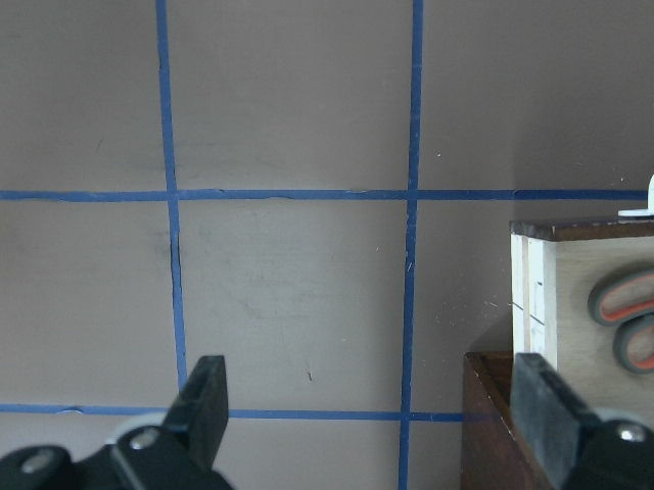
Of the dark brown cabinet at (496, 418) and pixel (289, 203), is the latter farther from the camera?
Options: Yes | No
Yes
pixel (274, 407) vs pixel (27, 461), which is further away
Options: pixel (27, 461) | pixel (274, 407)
pixel (274, 407)
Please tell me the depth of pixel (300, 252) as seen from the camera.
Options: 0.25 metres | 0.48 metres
0.48 metres
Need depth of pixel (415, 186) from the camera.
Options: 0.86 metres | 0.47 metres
0.47 metres
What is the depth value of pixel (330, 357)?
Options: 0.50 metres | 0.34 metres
0.50 metres
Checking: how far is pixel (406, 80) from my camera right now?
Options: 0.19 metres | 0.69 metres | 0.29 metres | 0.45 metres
0.45 metres
